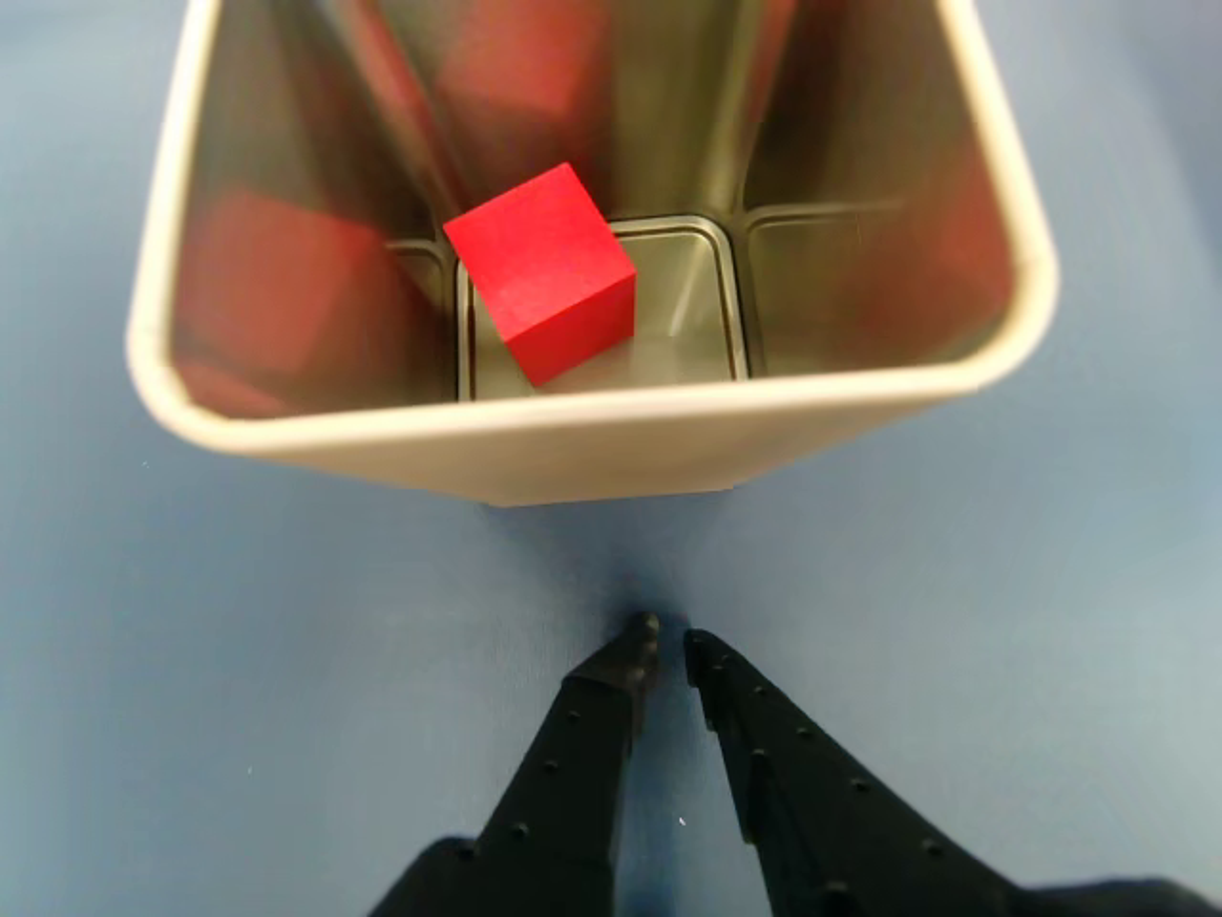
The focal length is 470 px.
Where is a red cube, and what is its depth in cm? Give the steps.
Position in the image: (554, 276)
Opposite edges: (487, 306), (616, 239)
Apparent size = sqrt((616 - 487)^2 + (306 - 239)^2) = 145 px
Actual size: about 3.4 cm
Distance = focal length * actual size / apparent size = 470 * 3.4 / 145 = 11.0 cm
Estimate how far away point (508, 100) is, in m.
0.109
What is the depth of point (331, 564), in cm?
13.9
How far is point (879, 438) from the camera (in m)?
0.139
